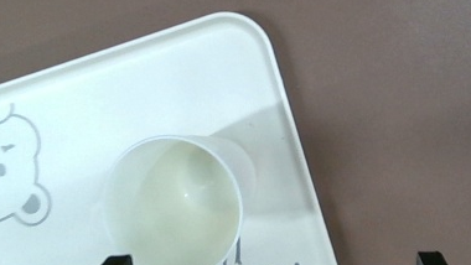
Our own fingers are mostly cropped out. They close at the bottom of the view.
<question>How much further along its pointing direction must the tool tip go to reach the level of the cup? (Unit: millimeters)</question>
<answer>157 millimetres</answer>
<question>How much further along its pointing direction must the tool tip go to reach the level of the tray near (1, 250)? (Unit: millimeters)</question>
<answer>182 millimetres</answer>
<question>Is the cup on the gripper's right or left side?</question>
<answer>Left</answer>
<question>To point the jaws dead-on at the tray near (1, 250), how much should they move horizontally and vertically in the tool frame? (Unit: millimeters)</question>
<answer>Left by 214 millimetres, then down by 84 millimetres</answer>
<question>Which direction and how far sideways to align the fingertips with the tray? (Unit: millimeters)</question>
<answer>Left by 214 millimetres</answer>
